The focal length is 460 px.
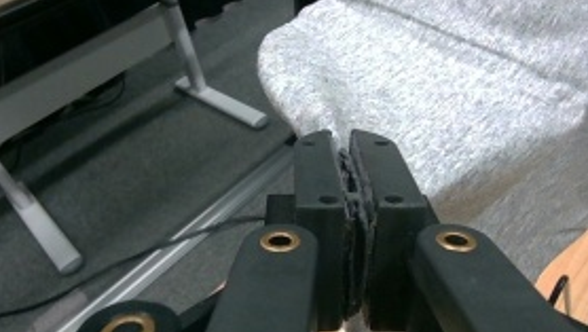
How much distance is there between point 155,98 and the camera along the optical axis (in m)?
1.895

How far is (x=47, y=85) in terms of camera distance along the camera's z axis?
1420 millimetres

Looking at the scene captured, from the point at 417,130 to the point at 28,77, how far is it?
4.915ft

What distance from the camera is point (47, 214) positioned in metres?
1.452

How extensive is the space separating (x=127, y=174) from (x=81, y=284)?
0.428 meters

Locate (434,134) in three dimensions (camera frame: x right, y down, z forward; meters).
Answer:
(0.046, -0.010, 0.149)

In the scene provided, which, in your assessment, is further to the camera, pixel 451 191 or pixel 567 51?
pixel 567 51

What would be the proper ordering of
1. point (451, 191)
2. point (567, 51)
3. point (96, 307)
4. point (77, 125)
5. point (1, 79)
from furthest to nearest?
1. point (77, 125)
2. point (1, 79)
3. point (96, 307)
4. point (567, 51)
5. point (451, 191)

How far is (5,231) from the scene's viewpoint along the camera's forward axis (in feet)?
4.810

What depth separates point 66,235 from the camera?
1413 millimetres

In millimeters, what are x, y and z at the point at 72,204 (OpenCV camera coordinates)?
(-718, 125, 1512)

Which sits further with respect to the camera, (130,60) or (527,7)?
(130,60)

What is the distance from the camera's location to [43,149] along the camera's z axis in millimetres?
1758

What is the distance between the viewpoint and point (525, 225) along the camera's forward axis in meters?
0.173

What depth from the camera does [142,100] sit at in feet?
6.232

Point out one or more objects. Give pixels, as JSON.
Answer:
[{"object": "fabric", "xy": [421, 79]}]

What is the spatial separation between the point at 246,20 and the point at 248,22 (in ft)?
0.080

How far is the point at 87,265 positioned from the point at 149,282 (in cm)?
21.1
